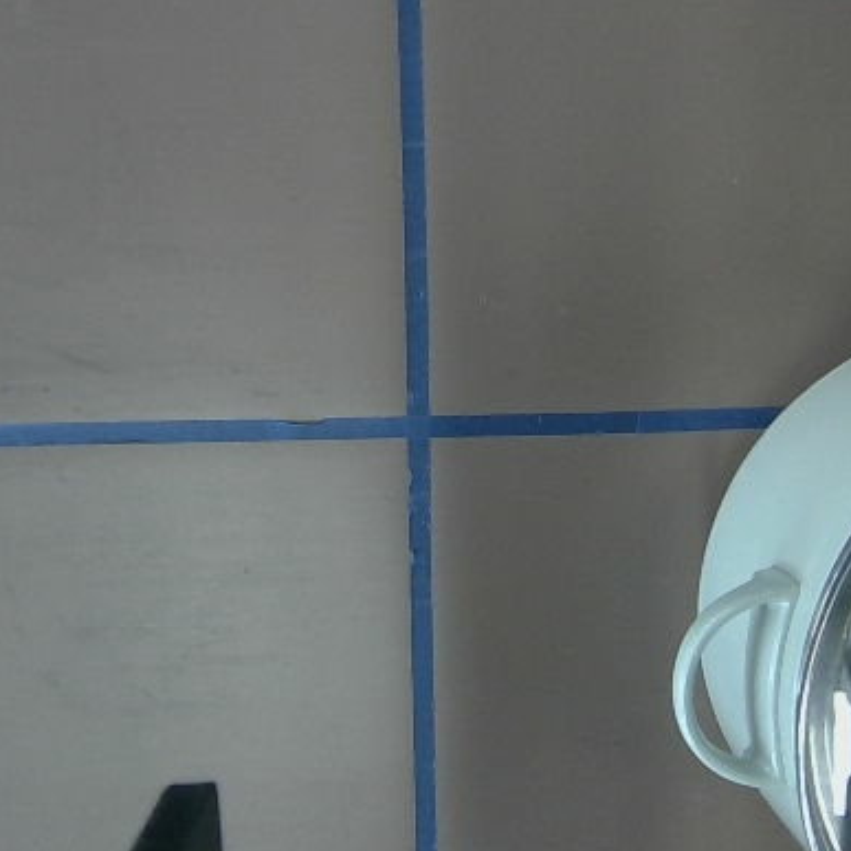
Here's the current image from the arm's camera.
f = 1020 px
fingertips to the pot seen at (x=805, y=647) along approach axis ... 16.4 centimetres
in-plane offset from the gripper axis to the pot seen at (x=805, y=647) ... Right by 10.4 centimetres and down by 2.8 centimetres
